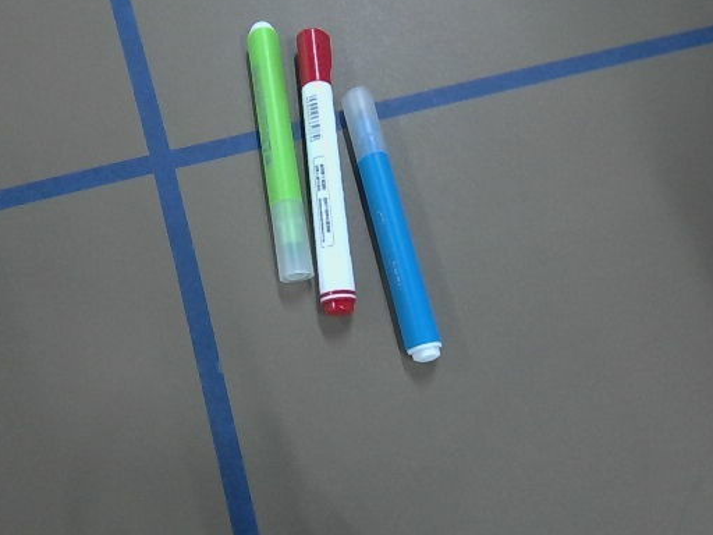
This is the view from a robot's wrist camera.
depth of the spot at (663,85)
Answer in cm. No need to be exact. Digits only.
34
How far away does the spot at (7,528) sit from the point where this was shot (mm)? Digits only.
249
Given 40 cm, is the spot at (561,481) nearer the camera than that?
Yes.
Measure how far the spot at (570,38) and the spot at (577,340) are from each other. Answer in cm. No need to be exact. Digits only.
16
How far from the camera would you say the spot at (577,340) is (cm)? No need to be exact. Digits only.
30
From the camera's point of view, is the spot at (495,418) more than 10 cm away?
Yes.
